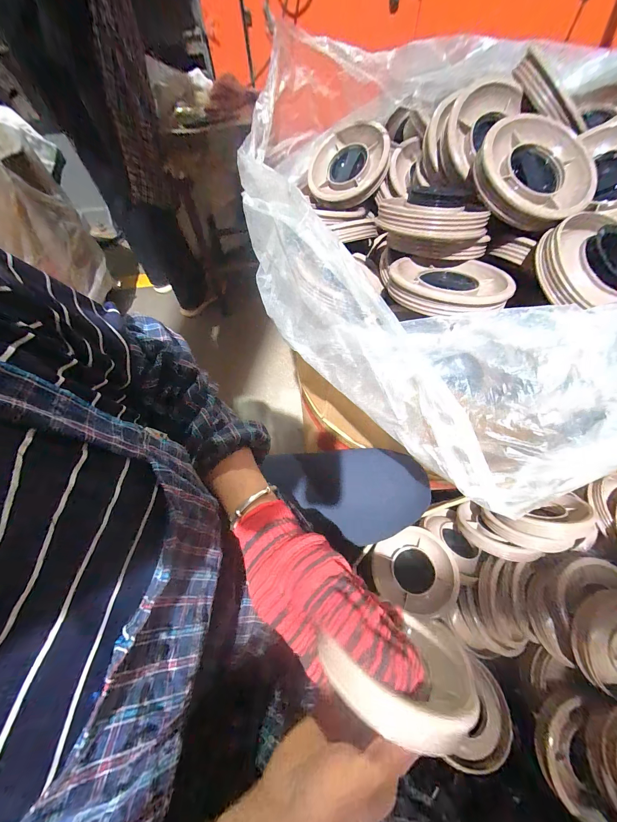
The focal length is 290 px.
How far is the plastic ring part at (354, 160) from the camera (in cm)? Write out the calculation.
Opposite edges: (349, 125), (348, 210)
Physical size: about 12.7 cm
Size in pixels = sqrt((349 - 348)^2 + (210 - 125)^2) = 85 px
Distance from the camera = focal length * physical size / size in pixels = 290 * 12.7 / 85 = 43.3 cm
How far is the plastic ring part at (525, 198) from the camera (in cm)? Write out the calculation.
Opposite edges: (473, 173), (596, 173)
Physical size: about 13.0 cm
Size in pixels = 596 - 473 = 123 px
Distance from the camera = focal length * physical size / size in pixels = 290 * 13.0 / 123 = 30.7 cm
